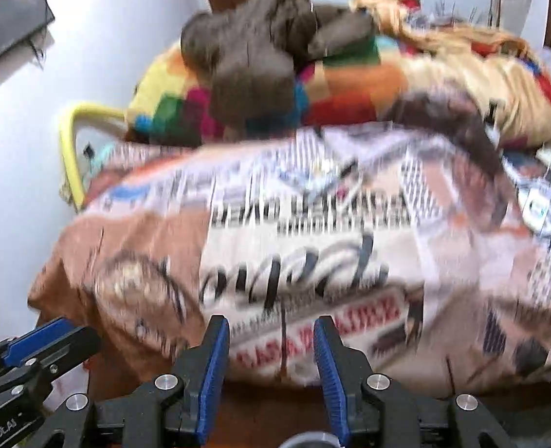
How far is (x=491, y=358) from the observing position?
34.4 cm

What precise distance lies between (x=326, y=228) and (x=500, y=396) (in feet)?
2.402

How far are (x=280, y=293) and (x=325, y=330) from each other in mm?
319

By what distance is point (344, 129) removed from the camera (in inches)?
23.24

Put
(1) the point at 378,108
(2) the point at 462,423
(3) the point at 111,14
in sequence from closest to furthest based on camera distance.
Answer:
(2) the point at 462,423 < (1) the point at 378,108 < (3) the point at 111,14

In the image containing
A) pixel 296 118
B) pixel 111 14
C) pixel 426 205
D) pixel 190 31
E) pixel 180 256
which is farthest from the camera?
pixel 111 14

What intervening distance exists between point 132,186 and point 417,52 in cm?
80.6

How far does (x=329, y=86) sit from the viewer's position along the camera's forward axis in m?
0.623

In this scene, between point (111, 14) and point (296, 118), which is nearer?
point (296, 118)

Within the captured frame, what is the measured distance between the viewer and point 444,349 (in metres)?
0.367

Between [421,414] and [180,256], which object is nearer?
[421,414]

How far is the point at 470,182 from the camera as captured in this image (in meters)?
0.507

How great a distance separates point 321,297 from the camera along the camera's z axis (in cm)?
40.9

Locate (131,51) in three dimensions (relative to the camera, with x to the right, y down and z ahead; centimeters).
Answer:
(-88.3, -110.7, 150.1)

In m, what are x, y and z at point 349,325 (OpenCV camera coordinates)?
(0.107, 0.143, 0.404)

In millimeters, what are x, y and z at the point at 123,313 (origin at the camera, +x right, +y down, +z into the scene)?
(-249, 142, 429)

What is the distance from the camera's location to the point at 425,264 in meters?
0.381

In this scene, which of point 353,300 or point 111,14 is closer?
point 353,300

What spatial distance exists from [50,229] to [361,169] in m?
1.257

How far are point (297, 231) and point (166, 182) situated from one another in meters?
0.297

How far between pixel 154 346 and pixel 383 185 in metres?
0.469

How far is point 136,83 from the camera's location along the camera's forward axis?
1.595 m

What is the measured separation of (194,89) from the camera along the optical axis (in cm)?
77.6
